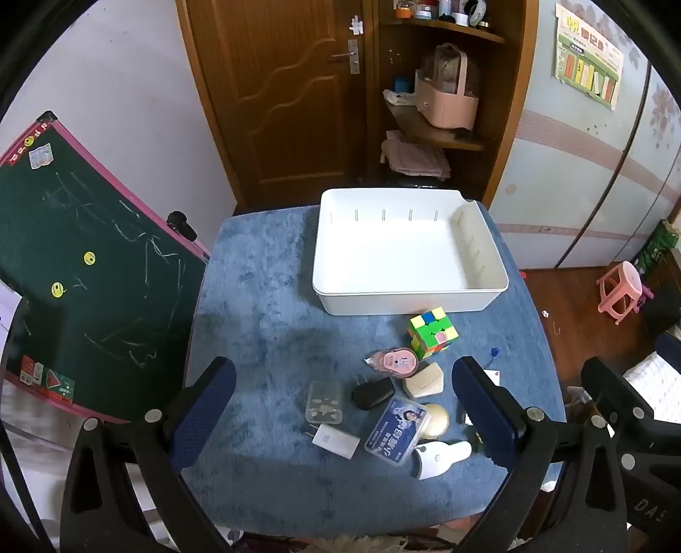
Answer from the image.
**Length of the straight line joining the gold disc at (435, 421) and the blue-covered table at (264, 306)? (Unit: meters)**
Straight line: 0.338 m.

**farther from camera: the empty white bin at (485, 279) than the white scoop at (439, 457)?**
yes

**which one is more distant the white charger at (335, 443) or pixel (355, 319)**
Pixel (355, 319) is deeper.

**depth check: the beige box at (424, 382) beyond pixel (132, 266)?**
no

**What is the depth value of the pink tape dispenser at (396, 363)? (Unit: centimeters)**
The pink tape dispenser at (396, 363) sits about 36.8 cm away.

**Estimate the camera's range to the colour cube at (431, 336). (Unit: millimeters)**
Estimated at 348 mm.

